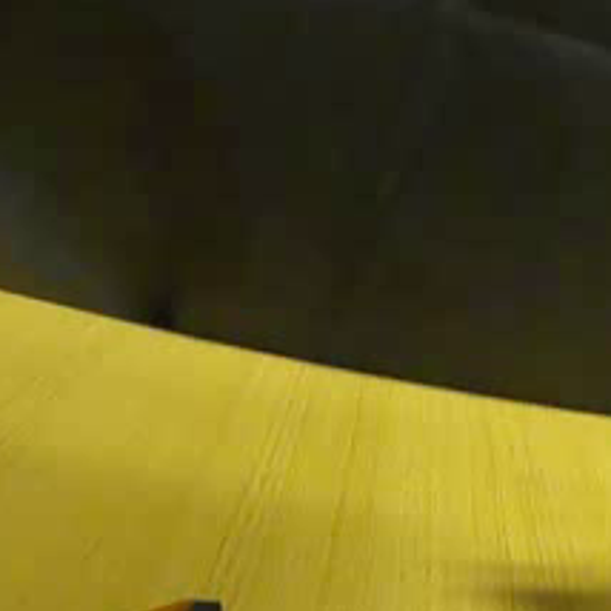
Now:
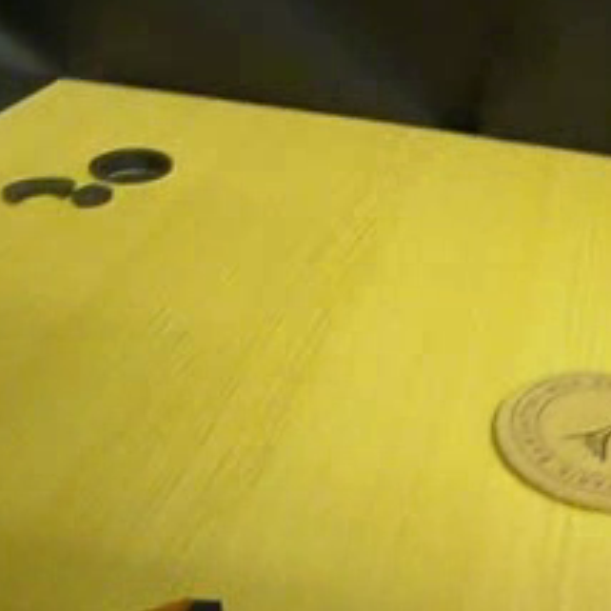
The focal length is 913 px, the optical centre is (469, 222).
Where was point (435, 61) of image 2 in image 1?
[106, 238]
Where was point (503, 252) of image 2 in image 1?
[133, 479]
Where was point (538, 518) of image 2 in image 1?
out of view
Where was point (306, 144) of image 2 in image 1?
out of view
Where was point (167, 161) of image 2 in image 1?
out of view
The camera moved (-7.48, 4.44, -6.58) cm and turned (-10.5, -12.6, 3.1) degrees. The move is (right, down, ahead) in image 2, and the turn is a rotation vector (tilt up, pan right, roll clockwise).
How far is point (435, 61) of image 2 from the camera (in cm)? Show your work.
Match in image 1: (106, 238)
Lens distortion: too large to triangulate
Depth ~ 59.0 cm
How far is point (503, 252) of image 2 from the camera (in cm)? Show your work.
Match in image 1: (133, 479)
Lens distortion: too large to triangulate
Depth ~ 47.7 cm
